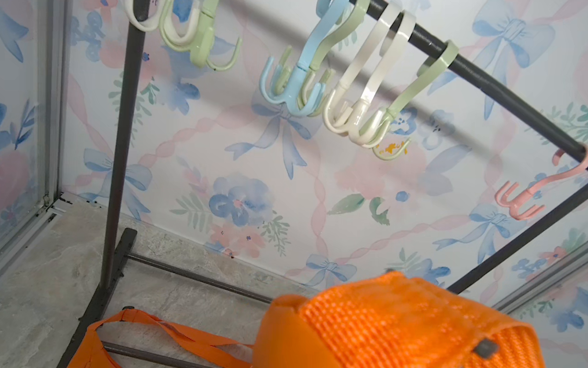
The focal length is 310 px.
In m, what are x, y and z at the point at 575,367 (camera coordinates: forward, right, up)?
(0.710, 0.656, -0.403)

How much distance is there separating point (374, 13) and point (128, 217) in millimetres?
650

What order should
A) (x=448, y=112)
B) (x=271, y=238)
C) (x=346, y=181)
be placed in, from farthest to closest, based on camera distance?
(x=271, y=238)
(x=346, y=181)
(x=448, y=112)

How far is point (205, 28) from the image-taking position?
0.31 m

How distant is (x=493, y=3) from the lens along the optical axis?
0.55 metres

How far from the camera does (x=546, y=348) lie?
77.6cm

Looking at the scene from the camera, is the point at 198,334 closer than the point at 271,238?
Yes

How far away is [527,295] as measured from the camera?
85.5cm

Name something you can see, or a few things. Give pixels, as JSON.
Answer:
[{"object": "strap", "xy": [406, 330]}]

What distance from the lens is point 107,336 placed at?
1.597 ft

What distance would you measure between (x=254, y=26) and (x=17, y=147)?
1.528 ft

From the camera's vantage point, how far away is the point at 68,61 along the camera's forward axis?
55.1 centimetres

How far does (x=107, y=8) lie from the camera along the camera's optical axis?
1.700ft

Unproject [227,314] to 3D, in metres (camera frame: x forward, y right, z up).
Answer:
(0.636, -0.146, -0.265)

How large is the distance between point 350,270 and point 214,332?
403 mm

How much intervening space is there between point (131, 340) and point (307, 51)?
0.51 m

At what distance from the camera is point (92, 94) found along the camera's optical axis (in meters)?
0.58

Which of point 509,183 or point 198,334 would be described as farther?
point 509,183
